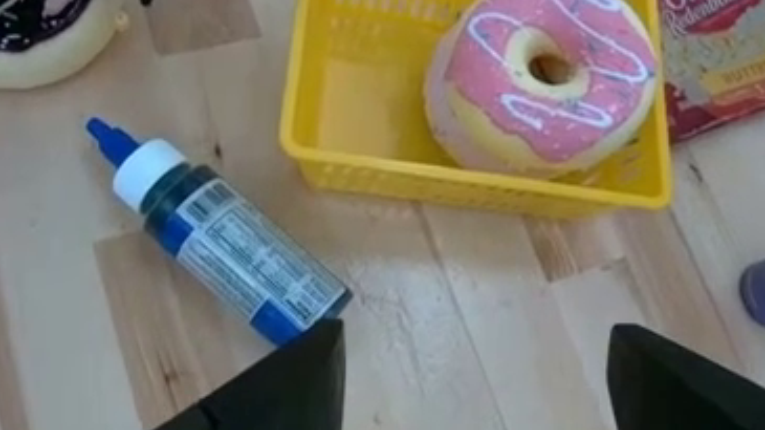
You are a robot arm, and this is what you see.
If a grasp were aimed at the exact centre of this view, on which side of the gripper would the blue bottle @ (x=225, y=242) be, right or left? left
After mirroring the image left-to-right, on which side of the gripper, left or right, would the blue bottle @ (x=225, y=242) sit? right
